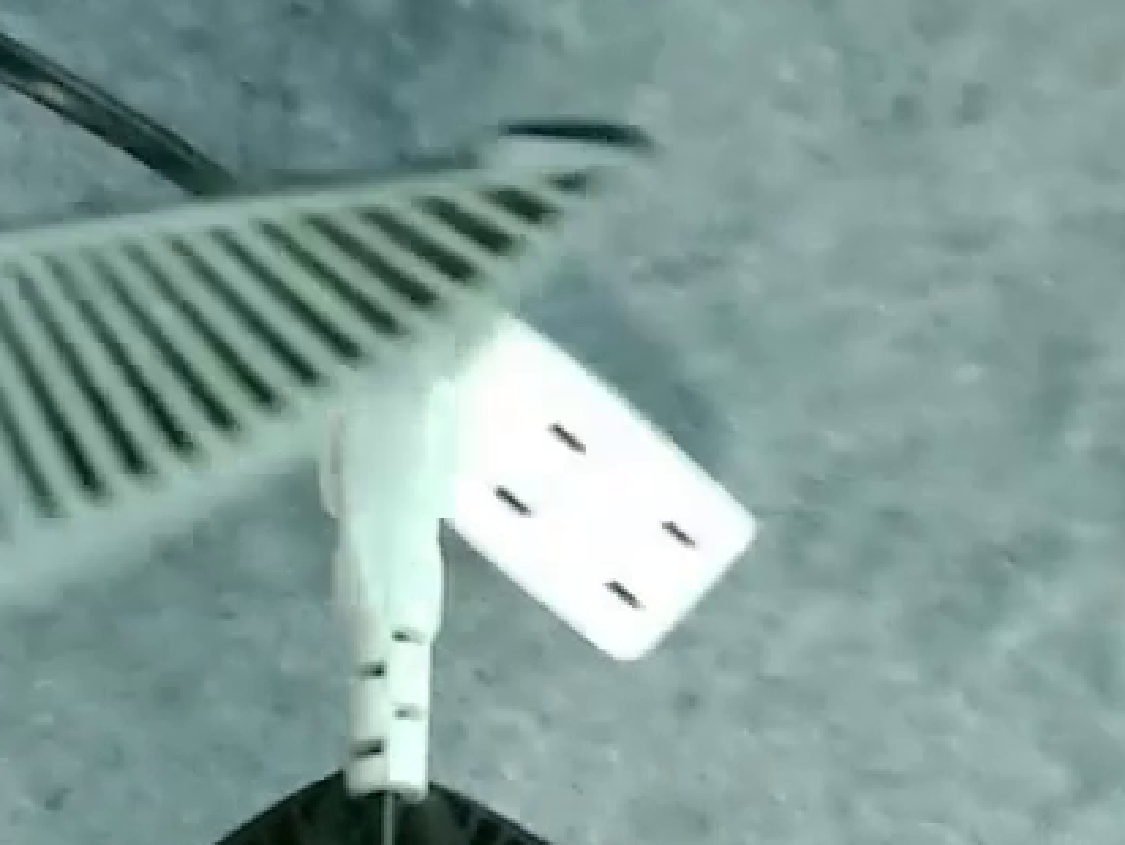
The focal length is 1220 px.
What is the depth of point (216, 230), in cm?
8.5
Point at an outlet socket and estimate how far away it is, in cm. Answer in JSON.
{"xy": [597, 532], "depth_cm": 17.2}
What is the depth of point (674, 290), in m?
0.18
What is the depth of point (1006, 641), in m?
0.20
